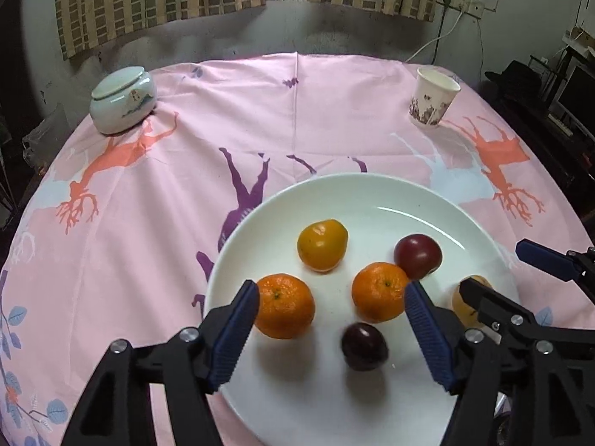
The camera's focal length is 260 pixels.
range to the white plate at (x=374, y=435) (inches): 5.4
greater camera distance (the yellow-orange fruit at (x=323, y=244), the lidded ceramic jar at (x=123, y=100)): lidded ceramic jar
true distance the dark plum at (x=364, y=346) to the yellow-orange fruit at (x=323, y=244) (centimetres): 8.1
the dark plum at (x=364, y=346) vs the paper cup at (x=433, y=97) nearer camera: dark plum
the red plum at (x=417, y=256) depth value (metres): 0.196
